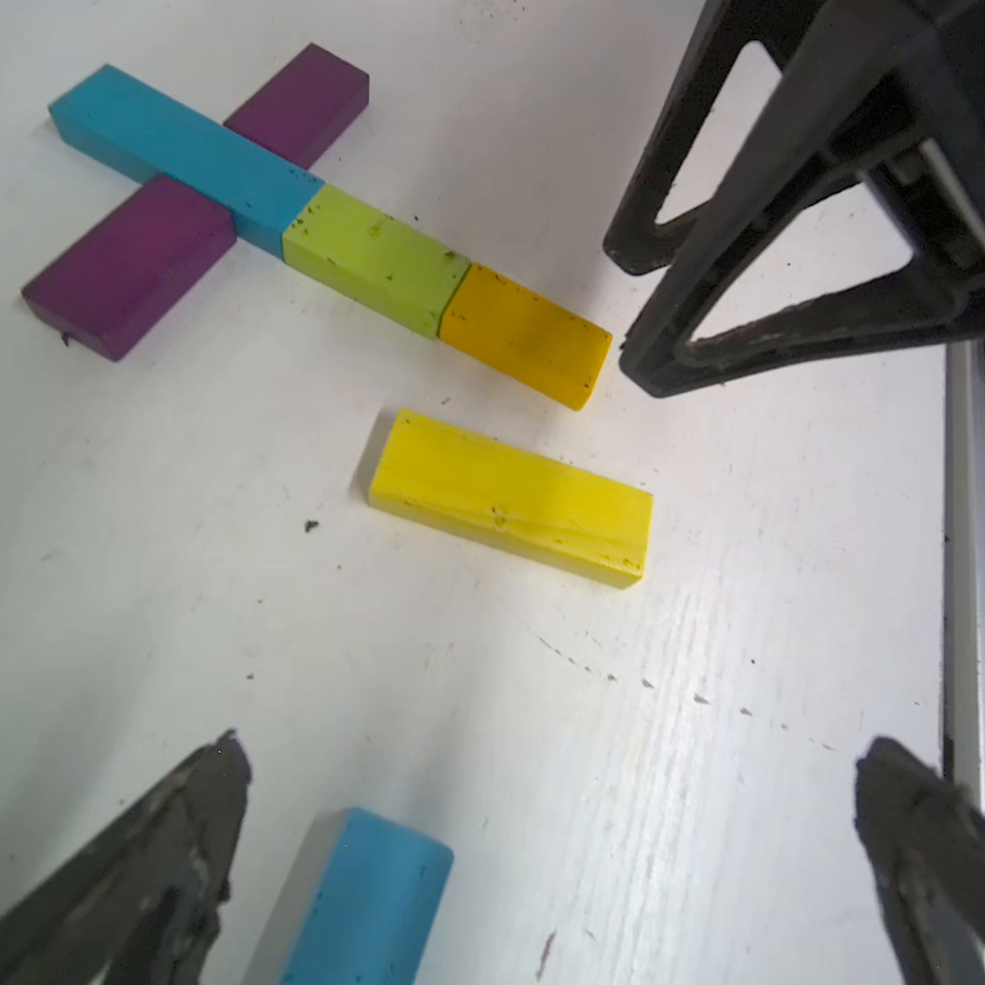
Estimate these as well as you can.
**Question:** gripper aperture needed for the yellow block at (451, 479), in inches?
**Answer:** 1.2

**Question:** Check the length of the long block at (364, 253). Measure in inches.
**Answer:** 2.4

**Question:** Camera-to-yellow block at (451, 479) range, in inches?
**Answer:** 7.8

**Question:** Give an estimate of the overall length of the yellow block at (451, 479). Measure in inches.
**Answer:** 3.5

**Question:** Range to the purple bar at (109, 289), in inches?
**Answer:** 7.7

